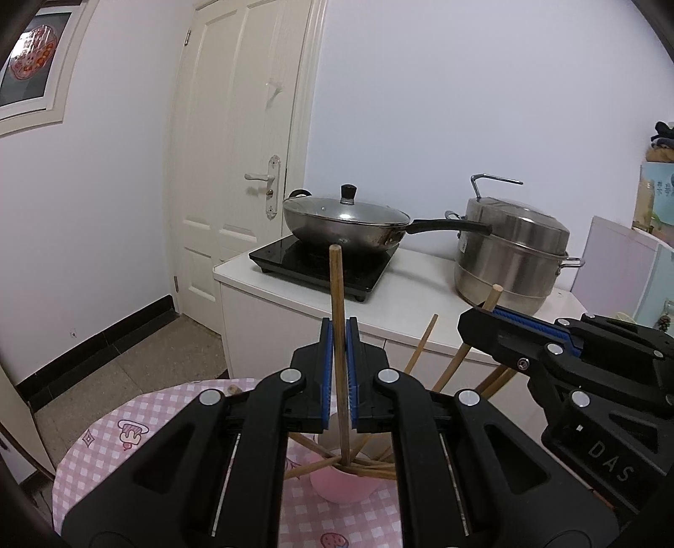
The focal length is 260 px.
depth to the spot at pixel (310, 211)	63.6 cm.
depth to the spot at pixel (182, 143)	110.1 cm.
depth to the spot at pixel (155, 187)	121.2 cm.
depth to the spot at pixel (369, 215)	65.6 cm.
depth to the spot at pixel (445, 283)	63.7 cm.
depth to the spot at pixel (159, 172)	121.0 cm.
